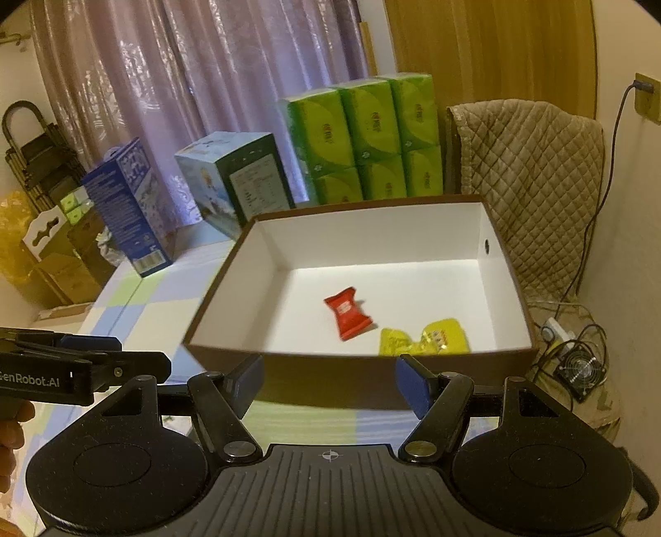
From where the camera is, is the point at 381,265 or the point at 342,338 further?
the point at 381,265

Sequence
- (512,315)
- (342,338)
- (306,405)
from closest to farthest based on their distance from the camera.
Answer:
(512,315), (306,405), (342,338)

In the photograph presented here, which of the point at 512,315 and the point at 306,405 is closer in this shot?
the point at 512,315

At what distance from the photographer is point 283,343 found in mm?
423

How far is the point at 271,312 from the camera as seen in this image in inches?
18.46

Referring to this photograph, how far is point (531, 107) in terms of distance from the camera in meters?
0.454

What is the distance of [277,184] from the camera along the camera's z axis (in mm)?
563

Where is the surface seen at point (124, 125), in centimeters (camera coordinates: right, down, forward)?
(-113.8, -89.4, 125.6)

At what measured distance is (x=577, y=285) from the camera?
68.1 centimetres

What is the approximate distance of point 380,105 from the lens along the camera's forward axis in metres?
0.421

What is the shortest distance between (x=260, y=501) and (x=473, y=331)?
37.7 centimetres

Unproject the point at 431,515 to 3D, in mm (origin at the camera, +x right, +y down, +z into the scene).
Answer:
(17, 38, 39)

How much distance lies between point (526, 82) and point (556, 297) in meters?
0.573

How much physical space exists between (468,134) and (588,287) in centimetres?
56.6

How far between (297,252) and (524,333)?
36.2 centimetres

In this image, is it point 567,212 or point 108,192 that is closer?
point 108,192

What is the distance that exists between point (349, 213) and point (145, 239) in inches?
17.87

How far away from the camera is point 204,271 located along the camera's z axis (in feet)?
1.944

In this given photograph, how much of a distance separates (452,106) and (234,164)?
42.5 centimetres

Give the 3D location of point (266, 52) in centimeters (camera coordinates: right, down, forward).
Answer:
(-28.9, -106.1, 108.1)

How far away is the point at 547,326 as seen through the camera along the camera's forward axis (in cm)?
61.8

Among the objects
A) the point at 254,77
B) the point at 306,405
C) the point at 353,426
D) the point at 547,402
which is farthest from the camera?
the point at 254,77

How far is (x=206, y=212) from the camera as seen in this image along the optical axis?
69.5cm
